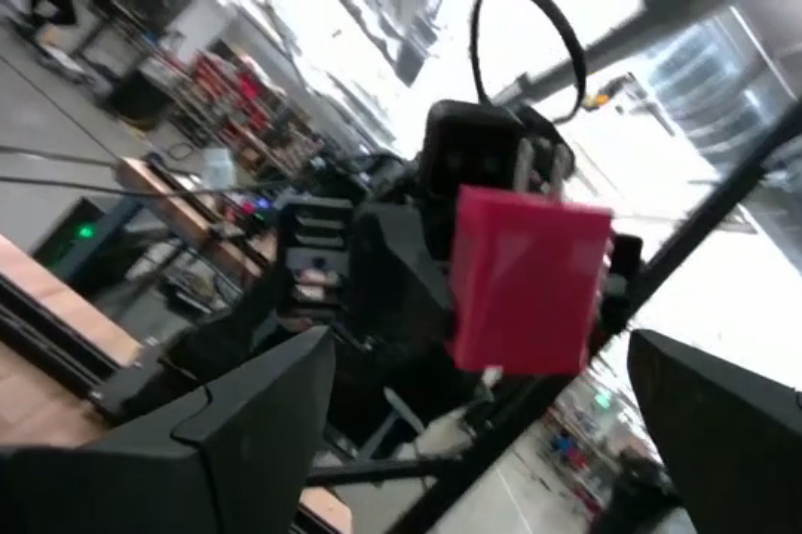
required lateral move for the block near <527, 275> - Right.
